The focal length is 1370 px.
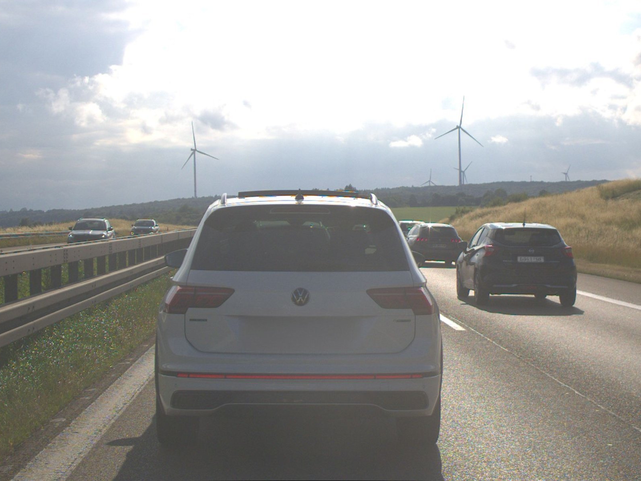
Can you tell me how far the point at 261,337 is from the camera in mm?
7707

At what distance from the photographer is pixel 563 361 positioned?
14.7m

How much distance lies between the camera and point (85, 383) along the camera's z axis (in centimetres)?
1188

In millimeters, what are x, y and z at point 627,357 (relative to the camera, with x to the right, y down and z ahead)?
(3407, 1285, 15259)

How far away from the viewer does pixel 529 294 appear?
2394 cm

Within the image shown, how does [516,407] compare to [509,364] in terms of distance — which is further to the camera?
[509,364]

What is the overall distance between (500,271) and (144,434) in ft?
47.9

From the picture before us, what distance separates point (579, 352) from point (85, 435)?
25.5 feet

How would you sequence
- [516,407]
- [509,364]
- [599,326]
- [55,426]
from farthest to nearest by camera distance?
[599,326] → [509,364] → [516,407] → [55,426]

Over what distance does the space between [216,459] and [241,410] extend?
0.48m

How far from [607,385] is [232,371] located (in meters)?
5.72

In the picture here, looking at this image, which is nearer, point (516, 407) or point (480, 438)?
point (480, 438)

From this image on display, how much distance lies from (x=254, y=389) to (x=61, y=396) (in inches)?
142

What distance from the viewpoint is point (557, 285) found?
76.2 ft

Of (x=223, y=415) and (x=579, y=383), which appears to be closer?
(x=223, y=415)

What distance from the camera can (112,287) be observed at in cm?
1735

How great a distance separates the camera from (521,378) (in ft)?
42.9

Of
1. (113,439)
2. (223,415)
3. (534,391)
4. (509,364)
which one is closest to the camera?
(223,415)

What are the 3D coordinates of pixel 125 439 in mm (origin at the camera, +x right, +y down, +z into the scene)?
(-1310, 1331, 9216)

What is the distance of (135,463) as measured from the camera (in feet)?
27.5

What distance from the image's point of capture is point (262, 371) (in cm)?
789

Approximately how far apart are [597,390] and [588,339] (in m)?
5.29

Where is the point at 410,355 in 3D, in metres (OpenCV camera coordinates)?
(0.53, 0.66, 8.02)
